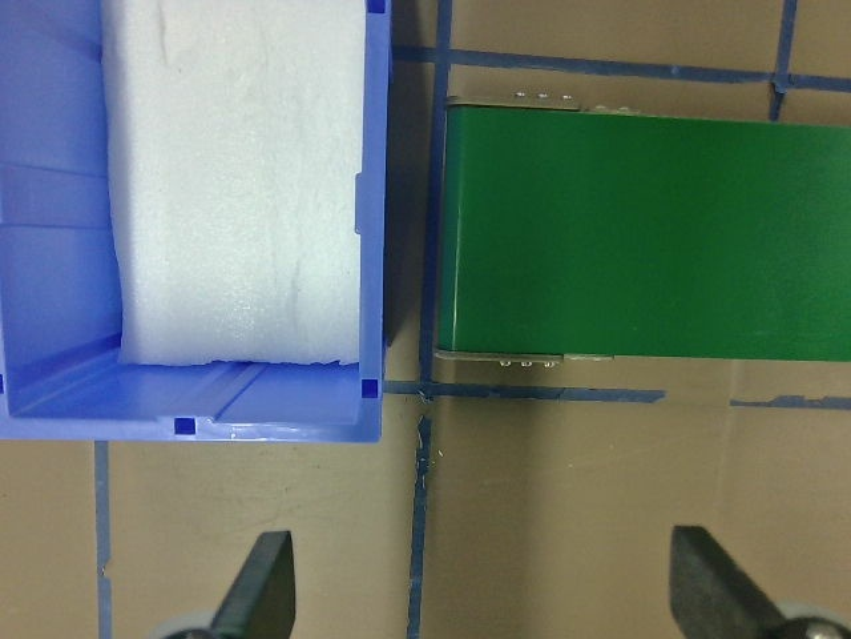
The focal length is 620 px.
Operator: Going 25 cm along the direction the fingers point: short of the blue bin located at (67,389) still?
Robot: No.
Operator: Left or right of the claw is the blue bin?
Robot: left
